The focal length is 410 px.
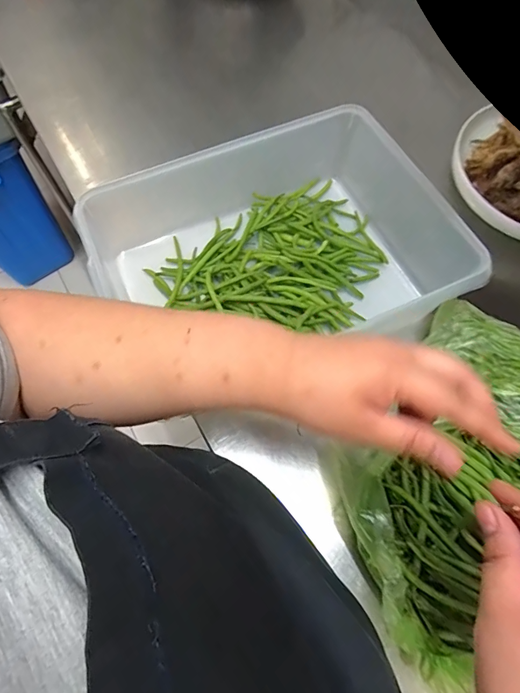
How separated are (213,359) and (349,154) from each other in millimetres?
382

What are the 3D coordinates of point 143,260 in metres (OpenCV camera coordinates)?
(-0.154, -0.113, 0.511)

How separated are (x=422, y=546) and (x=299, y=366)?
8.01 inches

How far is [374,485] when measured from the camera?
35.2cm

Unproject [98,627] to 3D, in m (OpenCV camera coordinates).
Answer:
(-0.052, 0.089, 0.133)

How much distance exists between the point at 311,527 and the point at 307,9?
0.958m

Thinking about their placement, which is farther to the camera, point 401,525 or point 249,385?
point 401,525

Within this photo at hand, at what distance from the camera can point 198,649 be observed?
15.6cm

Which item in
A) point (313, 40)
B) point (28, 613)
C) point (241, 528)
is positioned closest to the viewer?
point (28, 613)

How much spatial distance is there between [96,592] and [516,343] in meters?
0.393

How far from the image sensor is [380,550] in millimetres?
350

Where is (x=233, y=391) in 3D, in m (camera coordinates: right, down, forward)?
(-0.020, 0.029, 0.275)

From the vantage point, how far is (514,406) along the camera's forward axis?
1.176 ft

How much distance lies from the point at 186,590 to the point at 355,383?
0.461ft

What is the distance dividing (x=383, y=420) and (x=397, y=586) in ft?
0.582

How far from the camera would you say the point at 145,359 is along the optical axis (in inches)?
10.85

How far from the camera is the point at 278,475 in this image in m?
0.496

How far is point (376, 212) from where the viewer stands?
531 mm

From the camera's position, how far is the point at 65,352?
27.4 cm

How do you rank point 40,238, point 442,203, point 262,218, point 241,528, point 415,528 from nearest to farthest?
point 241,528 → point 415,528 → point 442,203 → point 262,218 → point 40,238

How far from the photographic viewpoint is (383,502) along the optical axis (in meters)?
0.352

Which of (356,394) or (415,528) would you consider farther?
(415,528)
